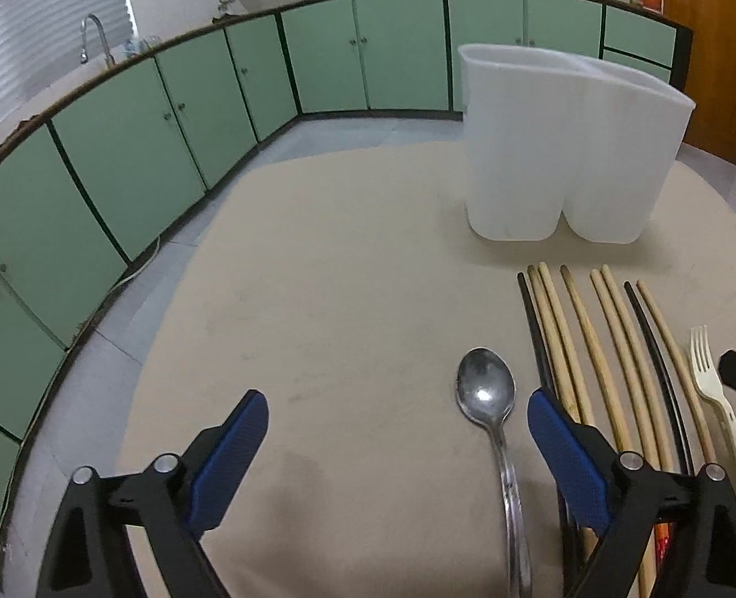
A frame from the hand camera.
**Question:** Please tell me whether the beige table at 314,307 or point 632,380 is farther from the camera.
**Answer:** beige table at 314,307

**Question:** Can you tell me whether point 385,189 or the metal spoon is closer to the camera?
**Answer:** metal spoon

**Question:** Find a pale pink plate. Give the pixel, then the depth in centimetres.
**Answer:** pale pink plate not visible

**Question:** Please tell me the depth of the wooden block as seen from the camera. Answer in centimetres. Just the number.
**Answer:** no wooden block in view

